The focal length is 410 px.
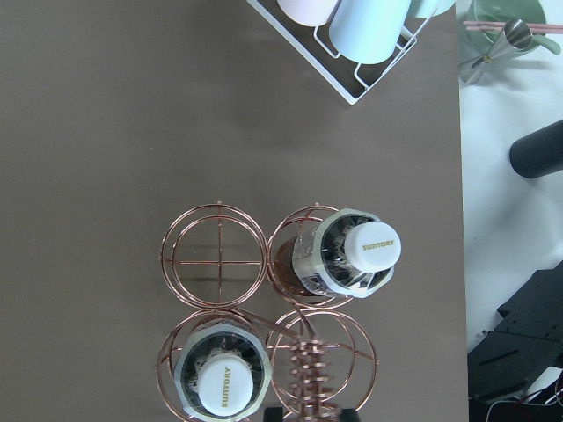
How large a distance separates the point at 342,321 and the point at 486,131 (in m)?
0.42

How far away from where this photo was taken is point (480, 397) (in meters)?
0.48

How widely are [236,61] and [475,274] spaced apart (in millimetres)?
465

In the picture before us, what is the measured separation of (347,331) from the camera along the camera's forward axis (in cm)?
47.8

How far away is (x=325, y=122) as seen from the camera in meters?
0.52

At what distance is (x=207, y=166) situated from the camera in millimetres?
483

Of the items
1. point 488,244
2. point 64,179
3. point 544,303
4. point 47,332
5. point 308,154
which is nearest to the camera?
point 47,332

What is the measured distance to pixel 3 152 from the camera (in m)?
0.45

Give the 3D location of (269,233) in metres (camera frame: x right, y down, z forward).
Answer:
(-0.015, 0.024, 0.483)

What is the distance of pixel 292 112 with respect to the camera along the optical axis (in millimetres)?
513

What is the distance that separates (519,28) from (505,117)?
0.15m

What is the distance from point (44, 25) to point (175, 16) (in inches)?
5.96

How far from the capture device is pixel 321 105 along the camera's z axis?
1.713 ft

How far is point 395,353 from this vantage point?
484 millimetres

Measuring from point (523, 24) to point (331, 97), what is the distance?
0.32 m

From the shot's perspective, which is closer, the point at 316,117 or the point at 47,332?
the point at 47,332

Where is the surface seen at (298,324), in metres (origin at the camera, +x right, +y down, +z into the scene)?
(0.019, 0.128, 0.470)

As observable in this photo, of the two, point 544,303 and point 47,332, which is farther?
point 544,303

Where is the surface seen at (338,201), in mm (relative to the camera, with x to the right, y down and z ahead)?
(69, -14, 504)

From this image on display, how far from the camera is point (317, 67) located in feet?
1.72

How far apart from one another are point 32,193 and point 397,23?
0.43m

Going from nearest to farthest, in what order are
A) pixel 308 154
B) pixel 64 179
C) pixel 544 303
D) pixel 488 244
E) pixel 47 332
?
pixel 47 332 → pixel 64 179 → pixel 308 154 → pixel 544 303 → pixel 488 244

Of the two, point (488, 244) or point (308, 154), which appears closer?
point (308, 154)
